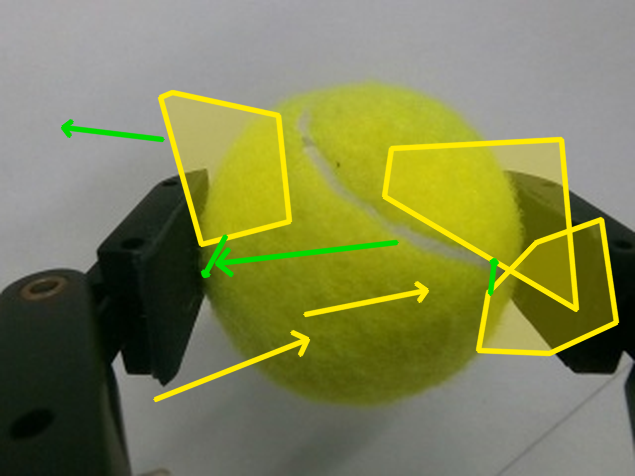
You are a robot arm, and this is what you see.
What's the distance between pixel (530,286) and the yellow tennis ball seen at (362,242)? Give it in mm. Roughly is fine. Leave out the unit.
46
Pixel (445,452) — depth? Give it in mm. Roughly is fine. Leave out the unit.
147
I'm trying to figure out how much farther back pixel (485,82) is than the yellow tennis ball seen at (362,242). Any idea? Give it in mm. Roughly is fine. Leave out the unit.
121
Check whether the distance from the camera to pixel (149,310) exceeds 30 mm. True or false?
True
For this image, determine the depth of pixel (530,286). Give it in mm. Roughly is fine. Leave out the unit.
95
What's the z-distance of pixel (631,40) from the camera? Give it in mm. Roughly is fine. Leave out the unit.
211
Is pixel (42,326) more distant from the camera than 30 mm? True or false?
True
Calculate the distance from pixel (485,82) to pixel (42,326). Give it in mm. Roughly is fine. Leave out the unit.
196
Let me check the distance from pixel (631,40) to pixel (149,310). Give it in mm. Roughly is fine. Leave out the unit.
256
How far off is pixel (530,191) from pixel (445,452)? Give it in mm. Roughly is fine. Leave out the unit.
99
